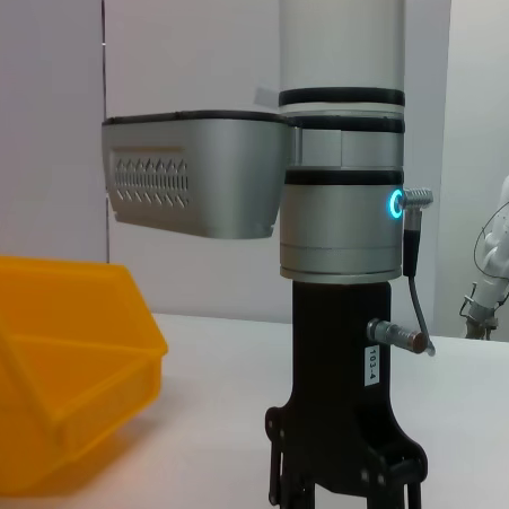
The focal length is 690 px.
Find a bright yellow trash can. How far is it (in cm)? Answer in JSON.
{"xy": [58, 362], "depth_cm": 52.9}
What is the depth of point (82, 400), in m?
0.42
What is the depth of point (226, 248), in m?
0.83
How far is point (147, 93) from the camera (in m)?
0.81
